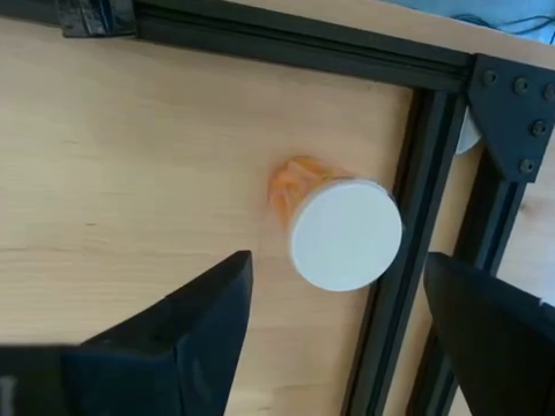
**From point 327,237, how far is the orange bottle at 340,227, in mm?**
approximately 6 mm

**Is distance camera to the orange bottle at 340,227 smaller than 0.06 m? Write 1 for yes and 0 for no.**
0

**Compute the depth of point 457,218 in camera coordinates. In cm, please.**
approximately 22.9 cm

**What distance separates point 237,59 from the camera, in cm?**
approximately 17.1 cm

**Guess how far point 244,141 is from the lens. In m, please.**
approximately 0.185 m

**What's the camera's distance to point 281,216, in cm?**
approximately 17.8 cm

